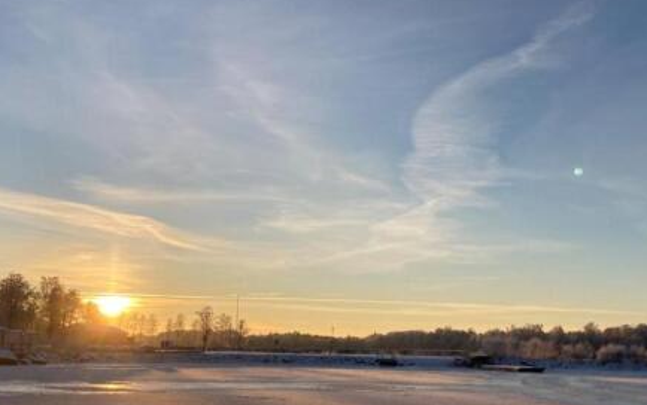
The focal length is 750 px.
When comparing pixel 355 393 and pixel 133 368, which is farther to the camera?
pixel 133 368

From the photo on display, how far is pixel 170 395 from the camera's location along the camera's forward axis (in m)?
26.5

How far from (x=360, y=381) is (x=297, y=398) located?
14707 millimetres

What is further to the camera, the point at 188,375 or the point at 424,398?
the point at 188,375

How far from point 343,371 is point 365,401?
32496 mm

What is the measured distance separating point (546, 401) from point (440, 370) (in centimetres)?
4270

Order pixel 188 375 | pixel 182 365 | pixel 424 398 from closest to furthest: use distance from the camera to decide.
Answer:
1. pixel 424 398
2. pixel 188 375
3. pixel 182 365

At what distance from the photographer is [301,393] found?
2907cm

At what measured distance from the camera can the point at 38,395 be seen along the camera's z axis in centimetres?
2492

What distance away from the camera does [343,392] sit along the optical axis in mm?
30953

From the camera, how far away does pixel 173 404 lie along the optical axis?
22682mm

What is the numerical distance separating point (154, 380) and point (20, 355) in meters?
29.0

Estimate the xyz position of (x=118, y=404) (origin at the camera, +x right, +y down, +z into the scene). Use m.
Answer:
(-6.09, 6.01, 22.14)

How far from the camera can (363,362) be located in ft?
257

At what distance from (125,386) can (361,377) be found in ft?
63.0

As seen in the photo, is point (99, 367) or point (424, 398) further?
point (99, 367)

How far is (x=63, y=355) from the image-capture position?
2820 inches

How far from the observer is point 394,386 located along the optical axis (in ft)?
122

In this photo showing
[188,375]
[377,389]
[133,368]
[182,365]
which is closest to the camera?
[377,389]

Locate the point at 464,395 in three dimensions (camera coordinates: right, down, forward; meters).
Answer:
(5.91, 8.12, 30.90)

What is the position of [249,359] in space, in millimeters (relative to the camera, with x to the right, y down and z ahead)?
(-7650, 16371, 77204)

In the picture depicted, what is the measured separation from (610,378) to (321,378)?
23796 mm

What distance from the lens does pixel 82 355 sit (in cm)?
7215
